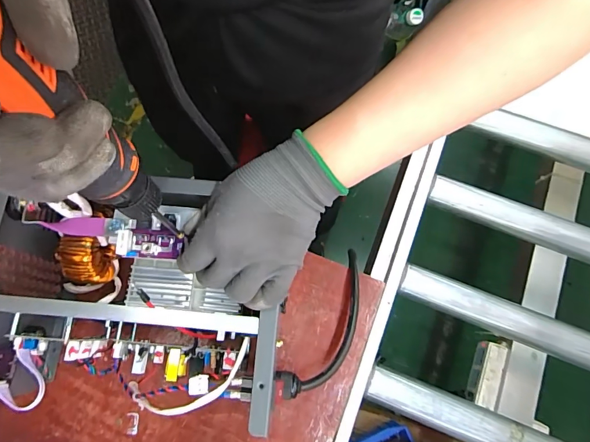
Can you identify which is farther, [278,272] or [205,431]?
[205,431]

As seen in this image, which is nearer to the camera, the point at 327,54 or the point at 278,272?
the point at 278,272

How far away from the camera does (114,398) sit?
0.43 m

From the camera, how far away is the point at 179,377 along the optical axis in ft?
1.28

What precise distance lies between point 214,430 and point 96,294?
0.21m

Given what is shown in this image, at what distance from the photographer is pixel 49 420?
0.43 metres

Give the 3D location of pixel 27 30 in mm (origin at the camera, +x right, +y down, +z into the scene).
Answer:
(-94, -67, 133)

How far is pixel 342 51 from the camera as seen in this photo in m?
0.42

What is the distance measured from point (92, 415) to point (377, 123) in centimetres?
43.5

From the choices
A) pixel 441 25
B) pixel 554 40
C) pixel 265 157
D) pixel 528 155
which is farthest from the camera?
pixel 528 155

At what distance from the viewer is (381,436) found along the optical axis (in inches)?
39.41

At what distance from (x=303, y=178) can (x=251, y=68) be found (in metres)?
0.18

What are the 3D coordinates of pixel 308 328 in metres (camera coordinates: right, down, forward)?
(0.015, 0.129, 0.467)

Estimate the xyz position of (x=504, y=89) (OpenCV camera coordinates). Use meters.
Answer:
(0.137, -0.087, 0.261)

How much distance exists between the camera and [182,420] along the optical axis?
43.1cm

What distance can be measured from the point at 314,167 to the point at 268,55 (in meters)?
0.18

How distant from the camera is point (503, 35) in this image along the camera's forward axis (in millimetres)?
243

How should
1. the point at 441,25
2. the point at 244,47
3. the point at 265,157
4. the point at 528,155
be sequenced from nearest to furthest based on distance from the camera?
the point at 441,25 → the point at 265,157 → the point at 244,47 → the point at 528,155

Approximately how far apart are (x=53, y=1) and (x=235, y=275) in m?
0.21

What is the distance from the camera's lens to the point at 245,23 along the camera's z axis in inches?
14.61

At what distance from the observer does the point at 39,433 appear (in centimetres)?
42.4

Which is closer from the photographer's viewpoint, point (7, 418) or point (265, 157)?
point (265, 157)

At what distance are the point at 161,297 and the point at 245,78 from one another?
25.6 cm
